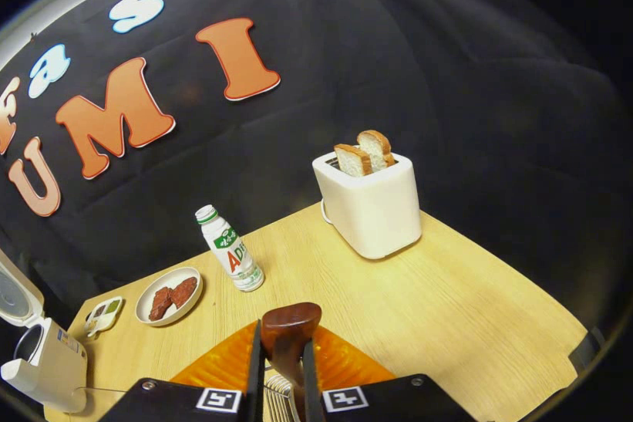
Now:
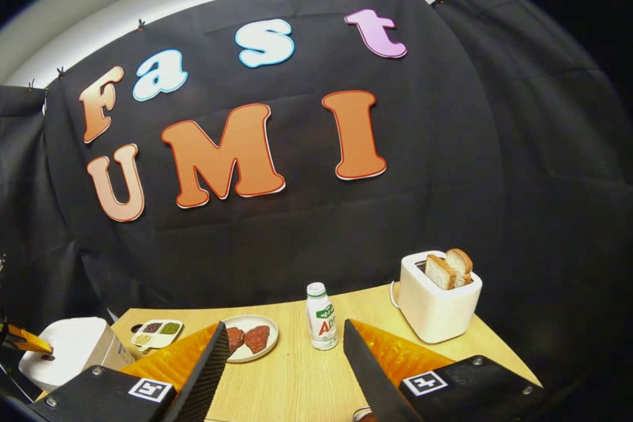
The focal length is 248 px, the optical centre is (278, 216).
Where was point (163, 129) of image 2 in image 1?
[55, 113]
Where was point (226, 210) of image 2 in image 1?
[128, 166]
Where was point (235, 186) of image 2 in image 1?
[128, 140]
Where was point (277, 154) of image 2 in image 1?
[160, 97]
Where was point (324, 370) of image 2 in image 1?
[251, 313]
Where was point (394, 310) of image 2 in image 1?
[327, 227]
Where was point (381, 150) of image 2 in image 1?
[270, 64]
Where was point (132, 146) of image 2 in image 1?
[35, 139]
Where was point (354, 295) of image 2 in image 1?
[283, 222]
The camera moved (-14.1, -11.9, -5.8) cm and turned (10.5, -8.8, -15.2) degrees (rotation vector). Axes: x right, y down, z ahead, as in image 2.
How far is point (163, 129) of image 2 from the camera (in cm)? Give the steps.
Same point in image 1: (55, 113)
Lens distortion: too large to triangulate
Depth by eye ≈ 72.6 cm
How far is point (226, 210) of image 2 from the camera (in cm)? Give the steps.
Same point in image 1: (128, 166)
Lens distortion: too large to triangulate
Depth by eye ≈ 78.6 cm
